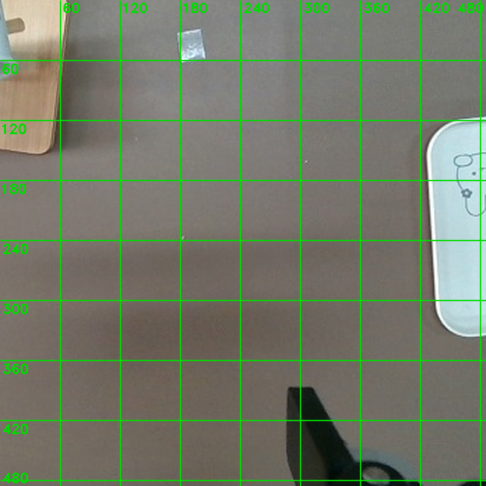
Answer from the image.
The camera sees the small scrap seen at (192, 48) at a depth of 53.6cm.
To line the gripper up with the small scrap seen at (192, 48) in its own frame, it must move 17.7cm up.
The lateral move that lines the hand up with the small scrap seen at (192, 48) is 3.6cm to the right.
